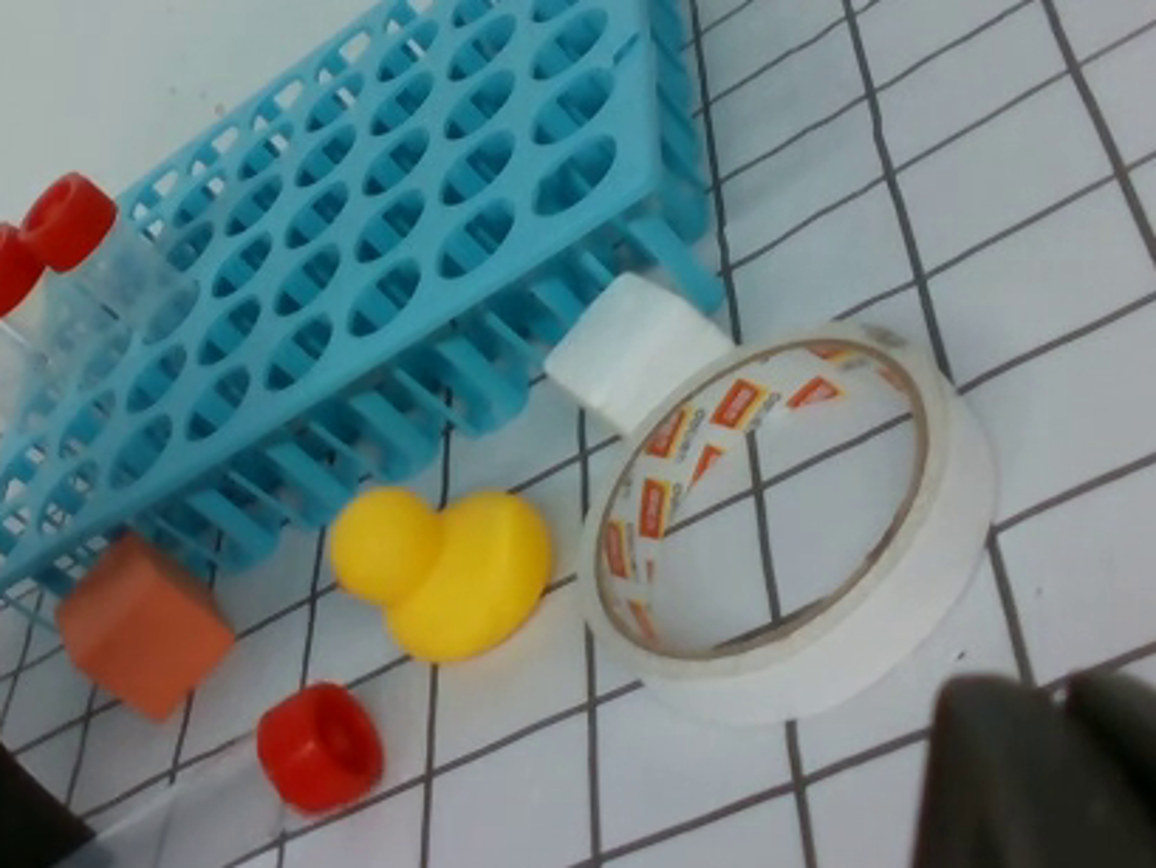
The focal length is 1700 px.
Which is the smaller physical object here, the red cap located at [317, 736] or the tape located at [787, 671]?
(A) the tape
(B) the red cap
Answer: B
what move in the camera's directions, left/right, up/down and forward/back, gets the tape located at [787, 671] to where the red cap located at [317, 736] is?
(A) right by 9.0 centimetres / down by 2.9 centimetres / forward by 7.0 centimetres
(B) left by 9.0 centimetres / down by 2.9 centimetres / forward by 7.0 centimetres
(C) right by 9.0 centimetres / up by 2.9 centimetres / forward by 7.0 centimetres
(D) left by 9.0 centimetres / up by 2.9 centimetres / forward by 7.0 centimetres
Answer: B
